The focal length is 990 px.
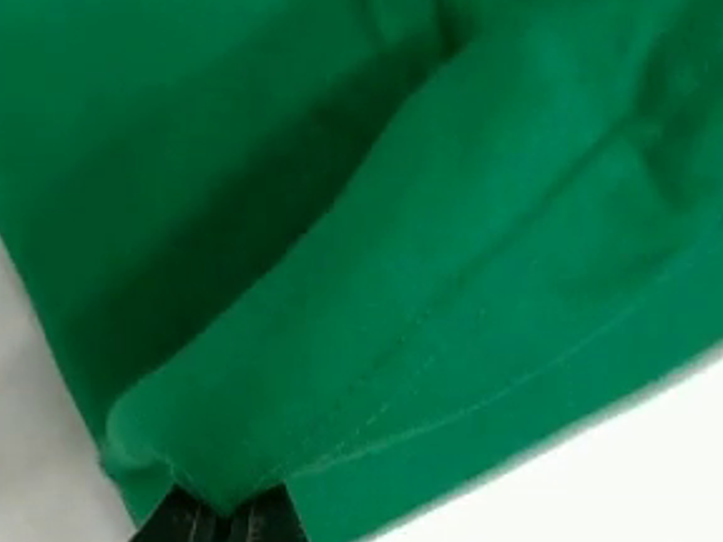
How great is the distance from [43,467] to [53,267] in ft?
0.171

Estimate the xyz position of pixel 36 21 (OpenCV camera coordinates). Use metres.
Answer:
(-0.066, -0.050, 0.200)

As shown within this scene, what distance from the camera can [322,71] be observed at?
0.751 feet

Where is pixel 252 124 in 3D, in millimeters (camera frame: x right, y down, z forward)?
(-25, -33, 225)

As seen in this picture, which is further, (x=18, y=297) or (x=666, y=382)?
(x=666, y=382)

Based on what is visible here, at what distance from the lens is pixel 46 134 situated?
0.680ft

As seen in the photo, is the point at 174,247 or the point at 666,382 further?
the point at 666,382

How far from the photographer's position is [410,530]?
0.938 feet

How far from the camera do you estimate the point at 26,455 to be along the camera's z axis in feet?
0.748

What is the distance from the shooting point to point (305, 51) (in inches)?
8.90

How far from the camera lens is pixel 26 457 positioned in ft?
0.749

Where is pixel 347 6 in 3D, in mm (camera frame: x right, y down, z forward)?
(-4, -59, 228)

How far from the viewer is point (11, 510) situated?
9.07 inches

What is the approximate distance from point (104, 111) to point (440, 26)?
0.266 ft

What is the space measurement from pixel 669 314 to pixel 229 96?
148 millimetres

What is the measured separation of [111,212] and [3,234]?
2.4cm

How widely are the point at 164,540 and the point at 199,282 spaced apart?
12.4cm

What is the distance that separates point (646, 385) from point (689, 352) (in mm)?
16

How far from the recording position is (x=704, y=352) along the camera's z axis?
0.311 m

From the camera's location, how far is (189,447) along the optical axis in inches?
5.56
